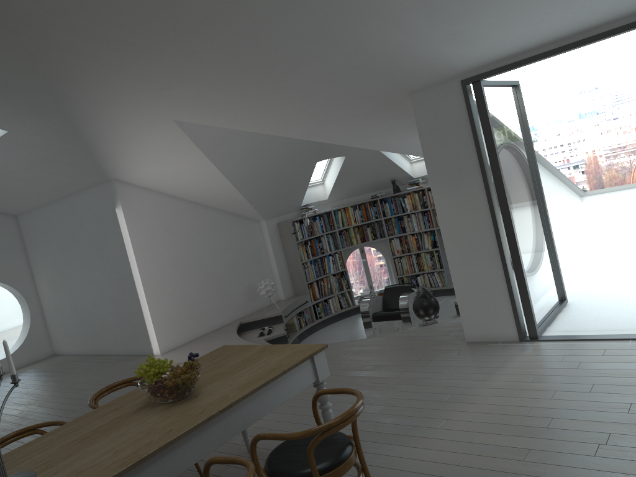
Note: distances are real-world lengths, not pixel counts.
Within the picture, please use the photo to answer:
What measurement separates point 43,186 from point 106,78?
3.91 metres

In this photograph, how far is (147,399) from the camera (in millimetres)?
3287

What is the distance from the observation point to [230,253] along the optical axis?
9.26 metres

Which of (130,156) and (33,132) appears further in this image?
(130,156)

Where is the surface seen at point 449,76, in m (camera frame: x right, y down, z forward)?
(1.17, -1.29, 4.89)

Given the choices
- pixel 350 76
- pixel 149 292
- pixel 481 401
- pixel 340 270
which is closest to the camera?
pixel 481 401

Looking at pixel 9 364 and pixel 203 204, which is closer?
pixel 9 364

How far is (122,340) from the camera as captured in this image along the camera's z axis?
8.53m

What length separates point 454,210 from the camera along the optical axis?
5.15m

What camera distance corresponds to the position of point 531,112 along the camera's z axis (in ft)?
69.7

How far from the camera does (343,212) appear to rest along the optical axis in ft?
34.2

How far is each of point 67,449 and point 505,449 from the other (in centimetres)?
244

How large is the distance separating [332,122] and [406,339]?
96.2 inches

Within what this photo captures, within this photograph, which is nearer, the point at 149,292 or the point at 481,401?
the point at 481,401

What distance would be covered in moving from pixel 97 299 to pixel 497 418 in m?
6.93

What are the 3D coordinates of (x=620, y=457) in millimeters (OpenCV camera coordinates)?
(1614, 1255, 2934)

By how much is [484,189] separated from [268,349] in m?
2.47

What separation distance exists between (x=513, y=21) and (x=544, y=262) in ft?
34.5

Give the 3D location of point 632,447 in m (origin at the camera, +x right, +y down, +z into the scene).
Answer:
(1.71, 1.23, 3.00)

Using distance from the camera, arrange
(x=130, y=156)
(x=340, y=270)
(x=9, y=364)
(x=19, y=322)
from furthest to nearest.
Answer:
(x=19, y=322)
(x=340, y=270)
(x=130, y=156)
(x=9, y=364)

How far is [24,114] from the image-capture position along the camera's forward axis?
585cm

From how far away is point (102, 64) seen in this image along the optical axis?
484 cm

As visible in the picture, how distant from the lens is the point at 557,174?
23.8 ft
